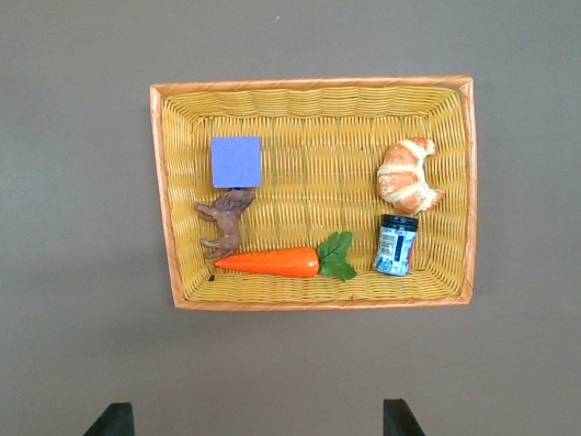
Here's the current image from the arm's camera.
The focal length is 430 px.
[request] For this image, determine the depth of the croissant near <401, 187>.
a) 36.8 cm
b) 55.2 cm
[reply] b
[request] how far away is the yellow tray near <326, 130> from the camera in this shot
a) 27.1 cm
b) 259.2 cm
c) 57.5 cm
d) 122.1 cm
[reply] c
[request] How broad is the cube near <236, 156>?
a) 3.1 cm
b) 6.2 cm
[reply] b
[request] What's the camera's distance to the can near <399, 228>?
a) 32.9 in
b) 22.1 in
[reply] b
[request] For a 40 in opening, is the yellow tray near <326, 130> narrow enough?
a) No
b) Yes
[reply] b
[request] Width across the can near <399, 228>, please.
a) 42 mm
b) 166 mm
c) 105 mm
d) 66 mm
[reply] a
